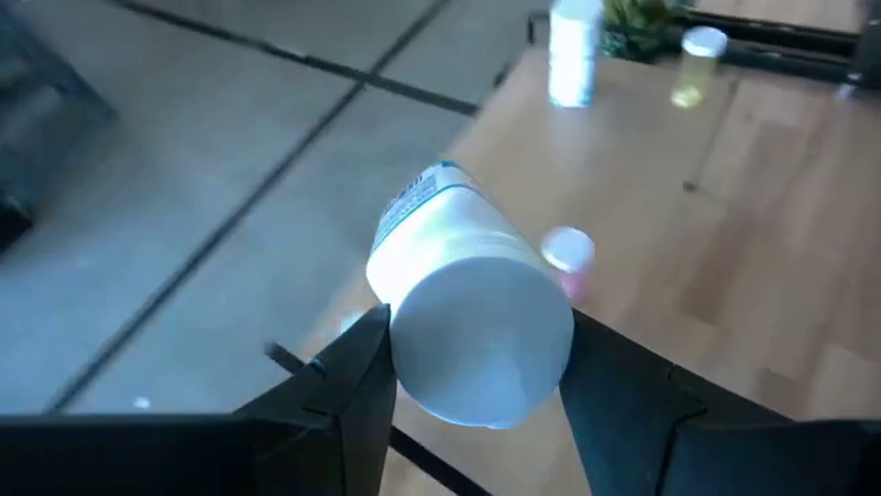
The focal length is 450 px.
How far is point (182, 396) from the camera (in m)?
1.427
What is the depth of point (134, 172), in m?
2.076
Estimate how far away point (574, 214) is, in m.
0.355
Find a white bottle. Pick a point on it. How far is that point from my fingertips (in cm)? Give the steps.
Where the fingertips would meet: pixel (485, 330), depth ≈ 11.0 cm
White bottle: pixel (567, 84), depth ≈ 40.0 cm
Forward = object depth - fingertip depth = 40.0 - 11.0 = 29.0 cm
Right of the fingertips ≈ 10.2 cm
Down from the fingertips ≈ -16.9 cm
Straight-line distance = √(forward² + right² + down²) = √(29.0² + 10.2² + (-16.9)²) = 35.1 cm
